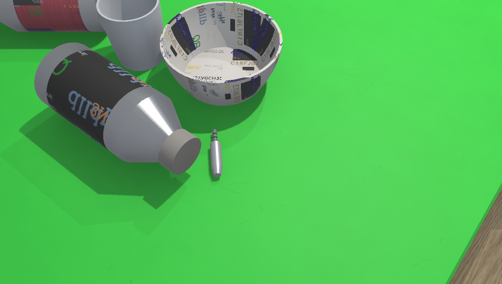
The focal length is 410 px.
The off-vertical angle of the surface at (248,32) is 21 deg.
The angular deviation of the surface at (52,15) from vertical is 11 deg.
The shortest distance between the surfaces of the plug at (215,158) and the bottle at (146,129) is 1.4 centimeters.
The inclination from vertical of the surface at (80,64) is 88 deg.
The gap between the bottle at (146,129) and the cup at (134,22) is 1.9 centimeters.
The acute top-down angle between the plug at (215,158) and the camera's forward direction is 6 deg.
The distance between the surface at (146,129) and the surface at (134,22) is 10.4 centimeters.
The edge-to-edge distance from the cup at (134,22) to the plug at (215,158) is 9.5 centimeters.
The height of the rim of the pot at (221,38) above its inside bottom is 4.0 centimeters.
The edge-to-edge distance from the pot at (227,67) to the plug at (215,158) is 2.4 centimeters.
